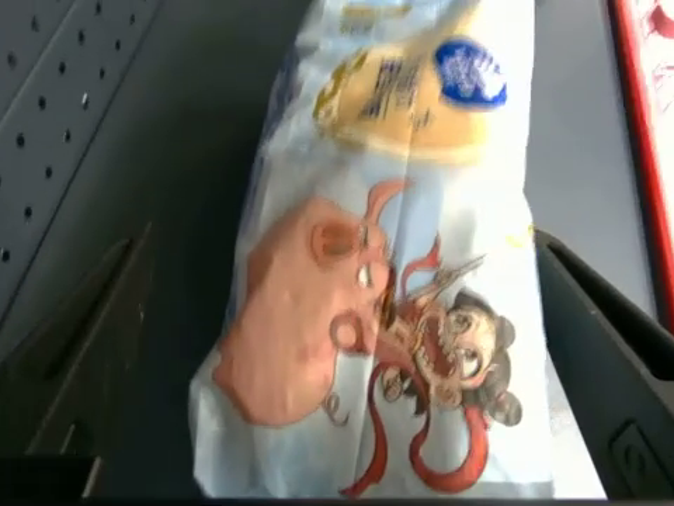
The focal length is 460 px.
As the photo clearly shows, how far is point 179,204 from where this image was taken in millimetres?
237

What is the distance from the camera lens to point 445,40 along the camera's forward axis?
0.114 meters

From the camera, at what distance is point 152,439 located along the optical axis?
18.8cm

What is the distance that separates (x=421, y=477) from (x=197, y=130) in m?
0.226

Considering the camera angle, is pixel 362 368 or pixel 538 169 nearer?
pixel 362 368

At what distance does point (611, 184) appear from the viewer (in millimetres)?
211

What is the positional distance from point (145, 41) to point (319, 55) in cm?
22.2

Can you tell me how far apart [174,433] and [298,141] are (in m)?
0.142

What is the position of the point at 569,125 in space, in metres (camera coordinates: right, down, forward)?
(0.110, -0.060, 0.228)

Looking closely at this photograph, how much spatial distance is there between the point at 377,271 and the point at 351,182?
2.2 centimetres

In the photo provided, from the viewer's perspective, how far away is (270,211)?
10.6 cm

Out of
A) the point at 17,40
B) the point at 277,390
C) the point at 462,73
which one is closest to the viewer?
the point at 277,390

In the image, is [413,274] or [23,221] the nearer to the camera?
[413,274]

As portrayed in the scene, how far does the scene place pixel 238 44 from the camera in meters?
0.283

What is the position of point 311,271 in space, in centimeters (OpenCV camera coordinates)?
(-0.6, 0.4, 9.4)

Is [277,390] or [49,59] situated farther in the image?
[49,59]

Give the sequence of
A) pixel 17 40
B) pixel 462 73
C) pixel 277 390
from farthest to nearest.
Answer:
1. pixel 17 40
2. pixel 462 73
3. pixel 277 390

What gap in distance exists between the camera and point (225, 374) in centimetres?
8.9

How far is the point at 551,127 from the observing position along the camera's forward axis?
0.229m

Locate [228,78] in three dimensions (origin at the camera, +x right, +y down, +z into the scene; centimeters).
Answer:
(-6.5, -10.4, 27.0)

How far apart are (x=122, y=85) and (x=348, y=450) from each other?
0.273 m

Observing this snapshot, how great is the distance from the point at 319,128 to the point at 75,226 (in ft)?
0.595

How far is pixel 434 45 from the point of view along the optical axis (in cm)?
11.5
